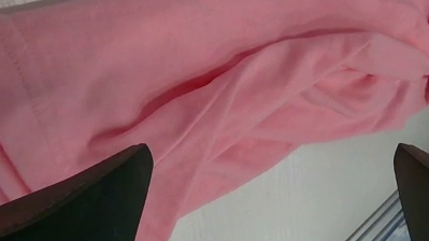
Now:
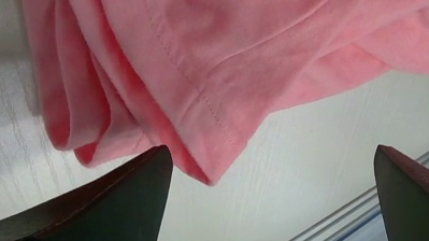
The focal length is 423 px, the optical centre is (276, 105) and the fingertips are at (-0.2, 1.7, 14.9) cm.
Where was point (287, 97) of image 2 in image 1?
[199, 196]
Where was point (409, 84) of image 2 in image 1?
[331, 149]
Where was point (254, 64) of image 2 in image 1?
[155, 180]
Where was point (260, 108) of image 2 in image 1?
[171, 213]
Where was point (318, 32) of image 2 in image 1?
[196, 146]
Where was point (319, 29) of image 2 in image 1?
[196, 144]
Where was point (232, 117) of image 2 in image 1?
[149, 225]
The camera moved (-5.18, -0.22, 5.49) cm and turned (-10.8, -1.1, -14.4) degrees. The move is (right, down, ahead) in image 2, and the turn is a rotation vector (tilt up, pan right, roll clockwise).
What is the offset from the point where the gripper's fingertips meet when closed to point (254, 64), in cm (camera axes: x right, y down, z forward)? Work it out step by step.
Match in image 1: (155, 180)
Lens distortion: small
With the camera's turn undone = (155, 180) rotated by (10.8, 1.1, 14.4) degrees = (160, 69)
Disparity in x = 160 - 254 = -94 px
Pixels from centre = 160 - 276 = -116 px
Depth = (focal length · move right - pixels from centre · move ahead) / disparity = (423 · (-5.18) - (-116) · 5.49) / (-94) = (-2191.14 - (-636.84)) / (-94) = -1554.3 / (-94) = 16.5 cm
Right of the camera = (x - centre x) · depth / focal length = (254 - 276) · 16.5 / 423 = -0.9 cm
Down from the camera = (y - centre y) · depth / focal length = (64 - 105) · 16.5 / 423 = -1.6 cm
From the fingertips = (right, down, depth) - fingertips = (-0.9, -1.6, 16.5) - (-0.2, 1.7, 14.9) = (-0.7, -3.3, 1.6) cm
Between the fingers? no
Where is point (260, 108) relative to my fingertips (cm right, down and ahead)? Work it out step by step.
Match in image 1: (171, 213)
Lens distortion: small
With the camera's turn undone = (171, 213) rotated by (10.8, 1.1, 14.4) degrees = (169, 104)
Disparity in x = 169 - 260 = -91 px
Pixels from centre = 169 - 276 = -107 px
Depth = (focal length · move right - pixels from centre · move ahead) / disparity = (423 · (-5.18) - (-107) · 5.49) / (-91) = (-2191.14 - (-587.43)) / (-91) = -1603.71 / (-91) = 17.6 cm
Right of the camera = (x - centre x) · depth / focal length = (260 - 276) · 17.6 / 423 = -0.7 cm
Down from the camera = (y - centre y) · depth / focal length = (108 - 105) · 17.6 / 423 = 0.1 cm
From the fingertips = (right, down, depth) - fingertips = (-0.7, 0.1, 17.6) - (-0.2, 1.7, 14.9) = (-0.5, -1.6, 2.7) cm
Between the fingers? no
